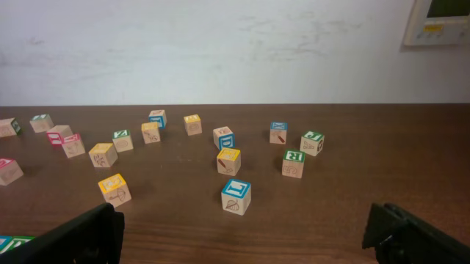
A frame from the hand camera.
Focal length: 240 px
Could you work out how far sideways the hand needs to shift to line up with the green-faced cube @ 312,140?
Right: 13.9 centimeters

How far ahead, along the approach direction, is the green-faced cube @ 312,140 from the gripper fingers?
30.9 centimeters

